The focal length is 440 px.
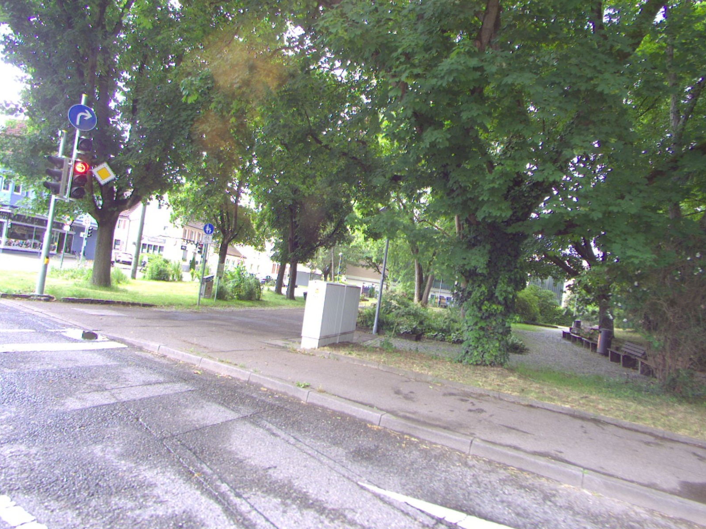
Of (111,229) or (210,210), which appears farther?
(210,210)

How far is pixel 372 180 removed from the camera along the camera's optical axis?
1011cm

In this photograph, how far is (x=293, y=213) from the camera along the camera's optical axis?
2724 cm

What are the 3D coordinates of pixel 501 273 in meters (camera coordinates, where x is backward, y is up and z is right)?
(-8.54, -0.18, 2.94)

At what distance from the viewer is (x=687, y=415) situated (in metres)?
6.55

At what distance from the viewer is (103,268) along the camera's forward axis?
16004 mm

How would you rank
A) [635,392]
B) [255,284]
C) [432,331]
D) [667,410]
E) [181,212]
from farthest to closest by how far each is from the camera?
[181,212], [255,284], [432,331], [635,392], [667,410]

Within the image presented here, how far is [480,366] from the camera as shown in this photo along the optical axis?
8.58 m

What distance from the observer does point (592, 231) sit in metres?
6.75

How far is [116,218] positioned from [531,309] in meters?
34.7

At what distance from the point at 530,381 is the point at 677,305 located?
2.91 metres

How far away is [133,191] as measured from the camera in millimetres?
15430

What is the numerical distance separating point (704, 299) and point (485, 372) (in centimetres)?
395

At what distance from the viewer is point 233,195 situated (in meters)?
31.0

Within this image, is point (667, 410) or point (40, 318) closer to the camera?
point (667, 410)

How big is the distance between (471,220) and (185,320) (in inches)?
309

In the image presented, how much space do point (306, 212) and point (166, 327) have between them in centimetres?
1567

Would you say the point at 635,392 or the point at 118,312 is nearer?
the point at 635,392

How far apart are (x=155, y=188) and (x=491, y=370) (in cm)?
1461

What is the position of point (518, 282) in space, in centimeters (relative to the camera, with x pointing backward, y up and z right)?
(-868, -34, 335)

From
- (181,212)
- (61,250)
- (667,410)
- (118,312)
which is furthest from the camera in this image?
(61,250)

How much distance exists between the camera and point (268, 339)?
32.4ft

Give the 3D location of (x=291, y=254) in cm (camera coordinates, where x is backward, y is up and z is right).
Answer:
(-2727, 59, -383)
